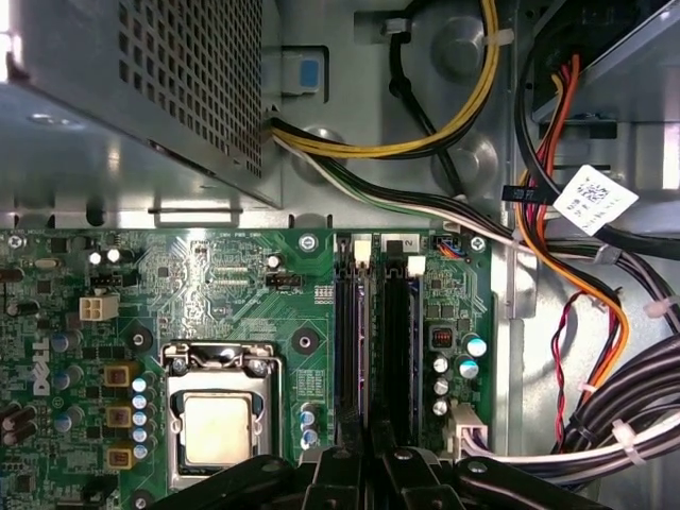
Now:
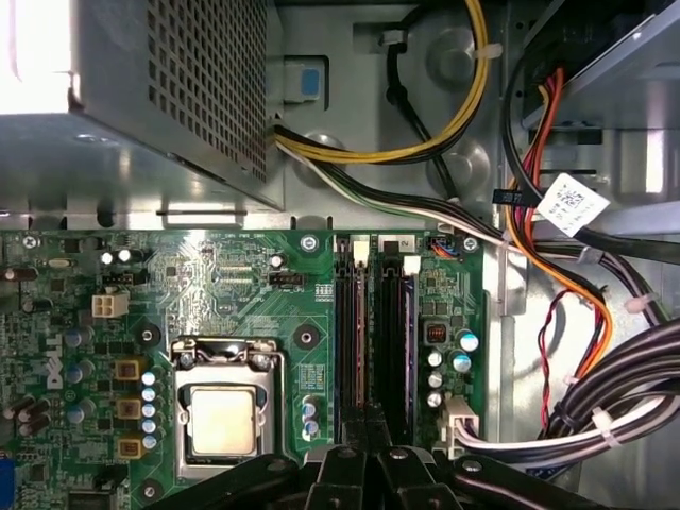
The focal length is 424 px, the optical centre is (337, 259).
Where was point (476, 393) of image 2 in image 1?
[484, 401]
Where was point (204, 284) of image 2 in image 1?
[198, 285]
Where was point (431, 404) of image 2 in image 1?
[437, 412]
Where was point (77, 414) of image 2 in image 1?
[64, 422]
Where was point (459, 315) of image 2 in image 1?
[466, 318]
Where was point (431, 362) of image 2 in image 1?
[437, 368]
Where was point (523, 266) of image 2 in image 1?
[533, 266]
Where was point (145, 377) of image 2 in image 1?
[135, 384]
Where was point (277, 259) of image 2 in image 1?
[274, 260]
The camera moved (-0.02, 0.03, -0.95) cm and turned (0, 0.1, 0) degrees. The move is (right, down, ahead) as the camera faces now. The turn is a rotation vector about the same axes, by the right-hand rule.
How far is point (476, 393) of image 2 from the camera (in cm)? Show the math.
Match in image 1: (484, 401)
Lens distortion: small
With the camera's turn undone = (484, 401) rotated by (0, -0.1, 0) degrees = (483, 401)
Parallax in y = 401 - 393 = 8 px, too small to triangulate
Depth ≈ 19.1 cm
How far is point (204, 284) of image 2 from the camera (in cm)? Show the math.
Match in image 1: (198, 285)
Lens distortion: small
With the camera's turn undone = (198, 285) rotated by (0, -0.1, 0) degrees = (197, 285)
Parallax in x = 197 - 204 = -7 px, too small to triangulate
Depth ≈ 19.5 cm
